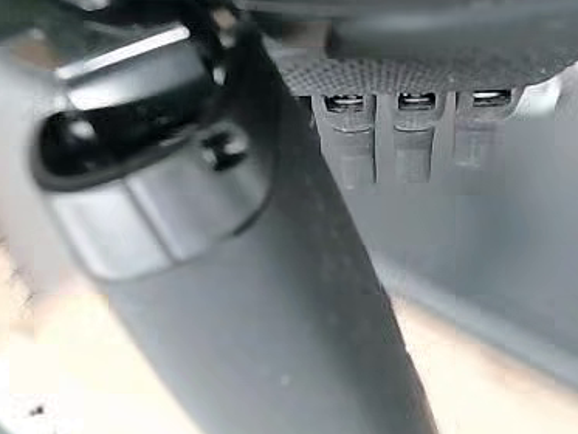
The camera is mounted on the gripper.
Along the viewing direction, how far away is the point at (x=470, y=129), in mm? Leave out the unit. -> 143
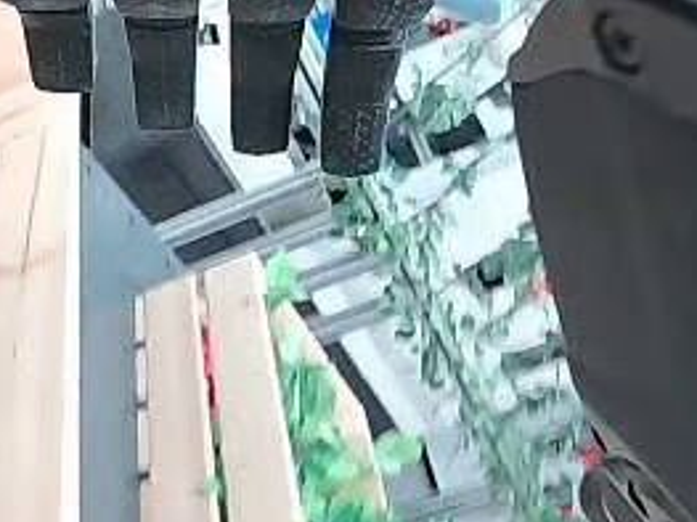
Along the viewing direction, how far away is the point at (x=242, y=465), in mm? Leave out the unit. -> 665
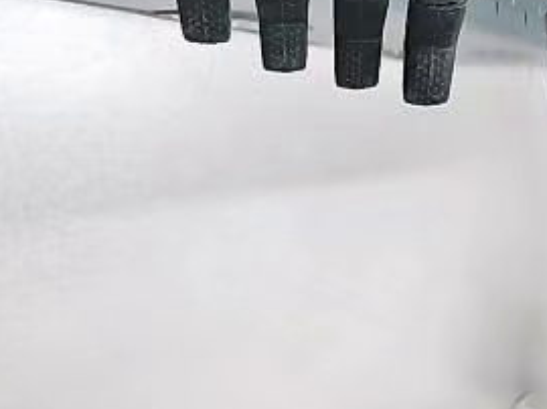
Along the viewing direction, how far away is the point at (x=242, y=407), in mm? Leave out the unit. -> 1113
